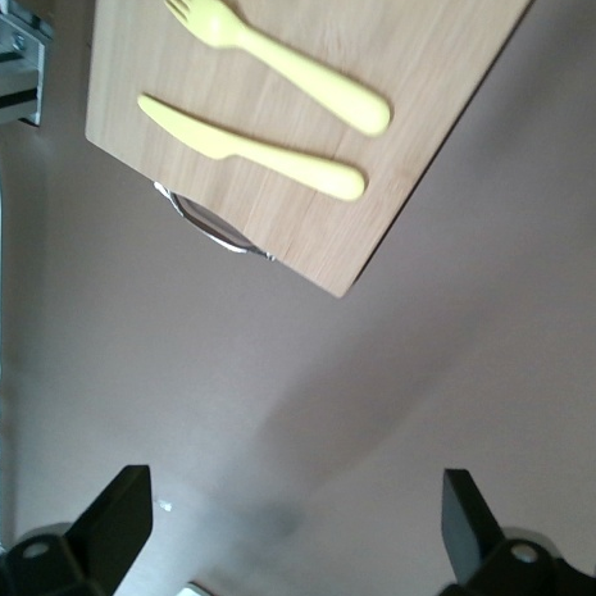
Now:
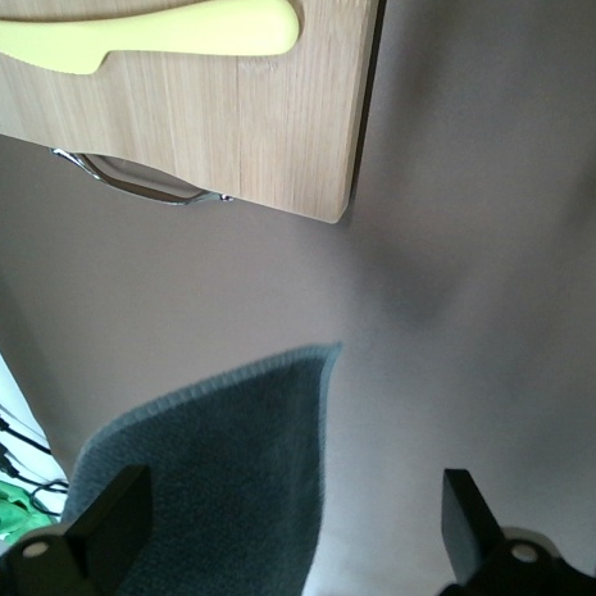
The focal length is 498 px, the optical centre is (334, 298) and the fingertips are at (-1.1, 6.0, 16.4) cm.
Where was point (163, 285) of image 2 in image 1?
[189, 293]
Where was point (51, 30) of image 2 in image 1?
[199, 125]
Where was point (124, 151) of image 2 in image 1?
[211, 206]
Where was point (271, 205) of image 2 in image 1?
[301, 273]
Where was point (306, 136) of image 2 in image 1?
[343, 244]
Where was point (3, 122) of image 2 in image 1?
[126, 154]
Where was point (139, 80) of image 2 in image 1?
[245, 174]
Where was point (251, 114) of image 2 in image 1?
[312, 220]
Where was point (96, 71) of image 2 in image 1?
[218, 158]
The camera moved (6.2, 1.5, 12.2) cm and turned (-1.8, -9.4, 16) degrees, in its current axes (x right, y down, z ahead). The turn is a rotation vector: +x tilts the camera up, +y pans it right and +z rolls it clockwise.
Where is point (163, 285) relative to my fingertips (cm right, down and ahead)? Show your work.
Match in image 1: (189, 293)
Lens distortion: small
Without the rotation = (189, 293) rotated by (1.8, 9.4, -16) degrees = (275, 306)
Disparity in x = 275 − 163 = 112 px
Pixels from centre = 275 − 334 = -59 px
Depth = (focal length × move right − pixels from centre × move ahead) ÷ disparity = (498 × 6.2 − (-59) × 12.2) ÷ 112 = (3087.6 − (-719.8)) ÷ 112 = 3807.4 ÷ 112 = 34.0 cm
Right of the camera = (x − centre x) × depth ÷ focal length = (163 − 334) × 34.0 ÷ 498 = -11.7 cm
Down from the camera = (y − centre y) × depth ÷ focal length = (285 − 298) × 34.0 ÷ 498 = -0.9 cm
From the fingertips = (right, down, depth) − fingertips = (-11.7, -0.9, 34.0) − (-1.1, 6.0, 16.4) = (-10.6, -6.9, 17.6) cm
Would the fingertips close on that exact spot? no
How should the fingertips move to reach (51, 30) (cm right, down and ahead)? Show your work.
Match in image 1: (199, 125)
Lens distortion: small
Without the rotation = (199, 125) rotated by (1.8, 9.4, -16) degrees = (239, 146)
Disparity in x = 239 − 51 = 188 px
Pixels from centre = 239 − 334 = -95 px
Depth = (focal length × move right − pixels from centre × move ahead) ÷ disparity = (498 × 6.2 − (-95) × 12.2) ÷ 188 = (3087.6 − (-1159)) ÷ 188 = 4246.6 ÷ 188 = 22.6 cm
Right of the camera ≈ -13.0 cm
Down from the camera ≈ -12.3 cm
From the fingertips = (right, down, depth) − fingertips = (-13.0, -12.3, 22.6) − (-1.1, 6.0, 16.4) = (-11.9, -18.3, 6.2) cm
Would the fingertips close on that exact spot? no
